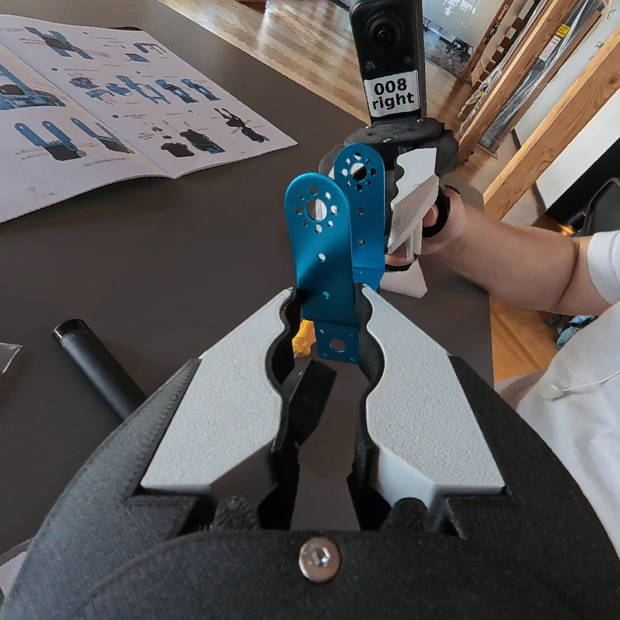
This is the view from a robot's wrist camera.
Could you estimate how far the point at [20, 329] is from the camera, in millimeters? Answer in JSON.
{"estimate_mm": 200}
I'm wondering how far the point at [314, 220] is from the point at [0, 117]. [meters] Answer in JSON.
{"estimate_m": 0.309}
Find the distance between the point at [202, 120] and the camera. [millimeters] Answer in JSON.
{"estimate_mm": 423}
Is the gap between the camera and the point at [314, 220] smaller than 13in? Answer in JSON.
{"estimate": true}
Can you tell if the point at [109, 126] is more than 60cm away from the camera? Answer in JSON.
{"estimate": false}
